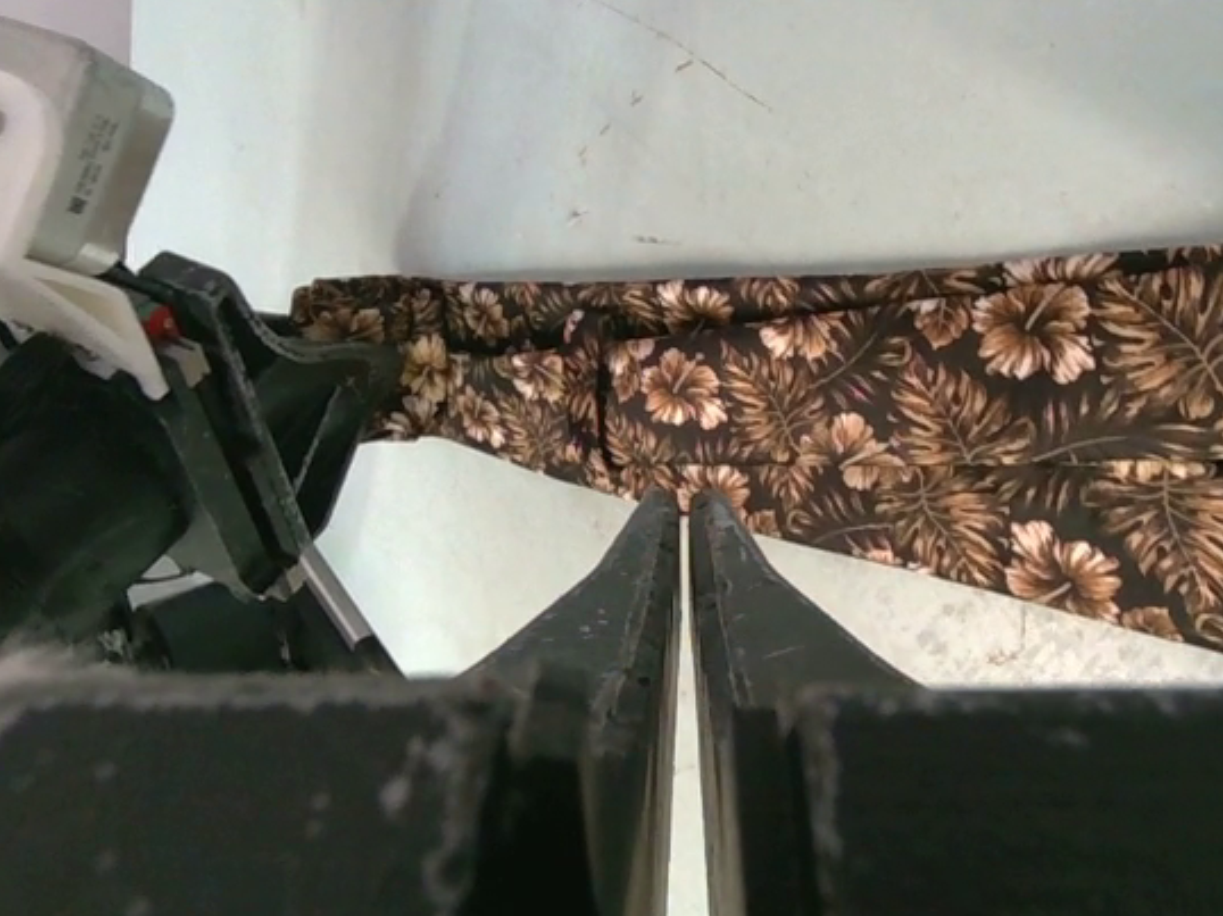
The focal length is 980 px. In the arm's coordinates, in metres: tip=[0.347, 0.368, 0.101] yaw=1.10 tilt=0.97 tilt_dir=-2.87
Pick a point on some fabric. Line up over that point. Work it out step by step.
Fabric: at (1028, 428)
Spot straight below the gripper: (952, 412)
Offset right in the picture ≈ 0.016 m
Offset up in the picture ≈ -0.001 m
Picture right, in the arm's axes = (cos(yaw), sin(yaw)) = (cos(1.10), sin(1.10)) = (0.454, 0.891)
Picture up, in the arm's axes = (-sin(yaw), cos(yaw)) = (-0.891, 0.454)
Move = offset right · picture right + offset up · picture up = 0.016 · (0.454, 0.891) + (-0.001) · (-0.891, 0.454) = (0.008, 0.014) m
Target = tip + move = (0.347, 0.368) + (0.008, 0.014) = (0.355, 0.382) m
Distance to move = √(0.008² + 0.014²) = 0.016 m
Lined up to begin with (within 0.02 m)? 0.016 < 0.02, so yes
